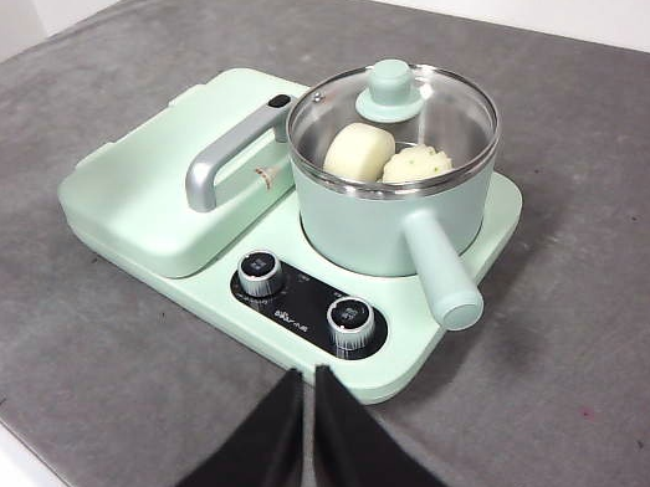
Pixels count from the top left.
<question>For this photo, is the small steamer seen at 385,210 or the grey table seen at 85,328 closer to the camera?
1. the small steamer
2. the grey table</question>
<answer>1. the small steamer</answer>
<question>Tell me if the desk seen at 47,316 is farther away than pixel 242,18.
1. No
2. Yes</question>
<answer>1. No</answer>
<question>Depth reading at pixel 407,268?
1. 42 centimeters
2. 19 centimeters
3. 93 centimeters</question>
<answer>1. 42 centimeters</answer>
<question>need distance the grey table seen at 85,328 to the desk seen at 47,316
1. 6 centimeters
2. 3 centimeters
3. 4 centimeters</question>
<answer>3. 4 centimeters</answer>
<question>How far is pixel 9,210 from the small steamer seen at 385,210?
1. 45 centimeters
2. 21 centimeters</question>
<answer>1. 45 centimeters</answer>
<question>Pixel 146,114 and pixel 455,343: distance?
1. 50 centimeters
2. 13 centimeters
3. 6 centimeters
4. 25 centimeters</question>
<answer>1. 50 centimeters</answer>
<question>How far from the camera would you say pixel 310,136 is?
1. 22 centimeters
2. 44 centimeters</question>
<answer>2. 44 centimeters</answer>
